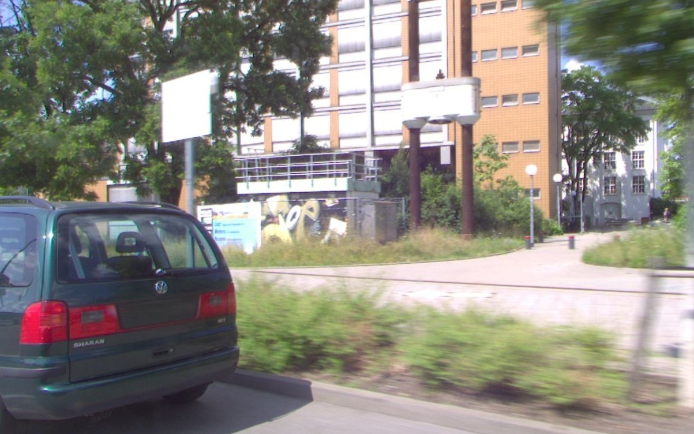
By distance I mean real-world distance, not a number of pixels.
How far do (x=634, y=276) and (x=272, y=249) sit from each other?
1067cm

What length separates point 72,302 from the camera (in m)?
3.47

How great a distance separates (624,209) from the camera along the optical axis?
7626 cm

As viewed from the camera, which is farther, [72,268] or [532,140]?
[532,140]

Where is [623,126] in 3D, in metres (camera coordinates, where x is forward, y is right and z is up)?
(64.16, 32.68, 10.28)

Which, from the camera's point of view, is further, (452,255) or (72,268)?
(452,255)

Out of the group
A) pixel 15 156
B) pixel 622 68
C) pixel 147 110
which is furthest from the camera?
pixel 147 110

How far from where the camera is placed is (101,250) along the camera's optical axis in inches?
150

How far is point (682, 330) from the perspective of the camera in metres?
6.87

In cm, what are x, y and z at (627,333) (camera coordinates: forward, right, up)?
(685, 356, -142)

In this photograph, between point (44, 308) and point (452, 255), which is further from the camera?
point (452, 255)

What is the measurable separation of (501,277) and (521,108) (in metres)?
33.9

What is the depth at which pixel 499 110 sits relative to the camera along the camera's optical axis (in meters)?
44.4

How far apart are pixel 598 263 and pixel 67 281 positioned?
13670mm

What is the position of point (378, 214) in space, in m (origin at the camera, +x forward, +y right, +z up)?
(19.95, 1.15, 0.08)

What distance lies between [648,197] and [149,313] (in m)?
84.0

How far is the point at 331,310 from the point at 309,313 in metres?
0.75

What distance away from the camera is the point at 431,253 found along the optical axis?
1774 centimetres

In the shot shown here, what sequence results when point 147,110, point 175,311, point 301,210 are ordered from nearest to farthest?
point 175,311, point 301,210, point 147,110

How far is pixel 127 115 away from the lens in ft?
82.3

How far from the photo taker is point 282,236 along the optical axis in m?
21.0

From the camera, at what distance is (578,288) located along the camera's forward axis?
10.5 m

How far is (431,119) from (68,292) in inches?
867
